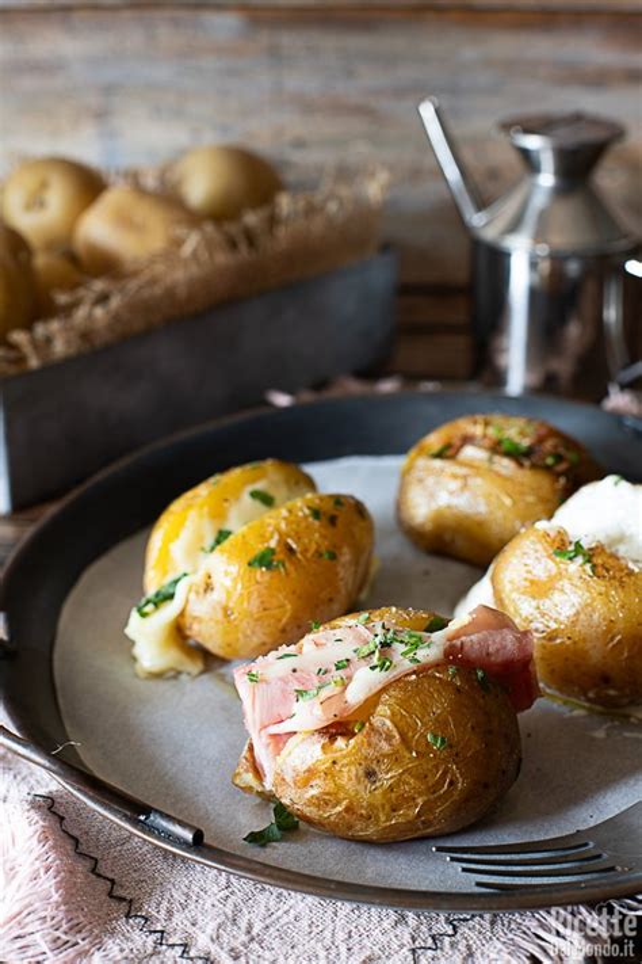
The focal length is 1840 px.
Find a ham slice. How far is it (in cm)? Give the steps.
Position in the image: (370, 669)
Edges: (243, 704), (530, 636)
Apparent size = sqrt((530 - 243)**2 + (704 - 636)**2) = 295 px
Real size ~ 8.0 cm
Depth = focal length * real size / apparent size = 1840 * 8.0 / 295 = 49.9 cm
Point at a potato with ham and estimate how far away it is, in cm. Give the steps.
Position in the image: (388, 723)
Edges: (244, 753), (537, 690)
Apparent size = sqrt((537 - 244)**2 + (753 - 690)**2) = 300 px
Real size ~ 8.0 cm
Depth = focal length * real size / apparent size = 1840 * 8.0 / 300 = 49.1 cm
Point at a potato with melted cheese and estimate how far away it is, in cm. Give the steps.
Position in the image: (486, 483)
Edges: (398, 517), (581, 446)
Apparent size = sqrt((581 - 398)**2 + (517 - 446)**2) = 196 px
Real size ~ 6.6 cm
Depth = focal length * real size / apparent size = 1840 * 6.6 / 196 = 62.0 cm
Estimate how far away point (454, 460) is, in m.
0.628
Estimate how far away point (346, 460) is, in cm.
71.0
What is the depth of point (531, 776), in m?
0.518
